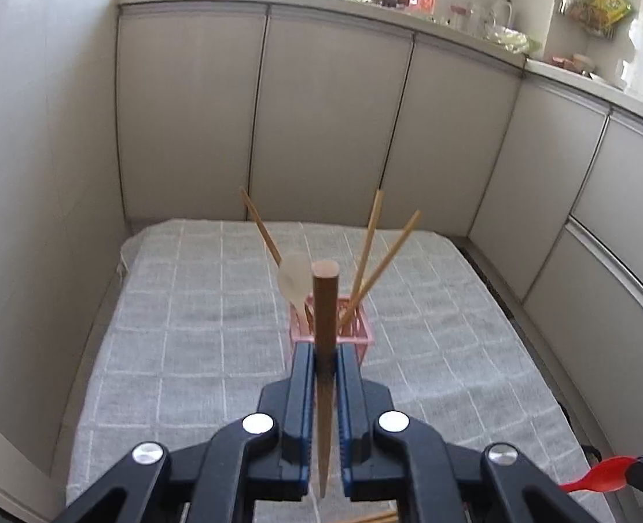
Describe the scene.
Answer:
A robot gripper holds a wooden stick upright above a table covered with a grey checked cloth. Behind it, a small pink basket holds several wooden sticks and a pale spoon-like utensil. Plain grey cabinets surround the table, with a counter above them and a red utensil at the right edge.
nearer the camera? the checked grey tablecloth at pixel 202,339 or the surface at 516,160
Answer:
checked grey tablecloth at pixel 202,339
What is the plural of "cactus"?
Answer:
Cacti or cactuses
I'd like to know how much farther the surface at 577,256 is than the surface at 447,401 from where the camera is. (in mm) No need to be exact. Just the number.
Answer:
359
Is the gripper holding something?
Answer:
Yes, a wooden stick.
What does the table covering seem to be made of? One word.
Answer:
Fabric
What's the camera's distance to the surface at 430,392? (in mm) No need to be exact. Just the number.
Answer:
383
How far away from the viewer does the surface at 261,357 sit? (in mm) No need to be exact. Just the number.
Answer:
398
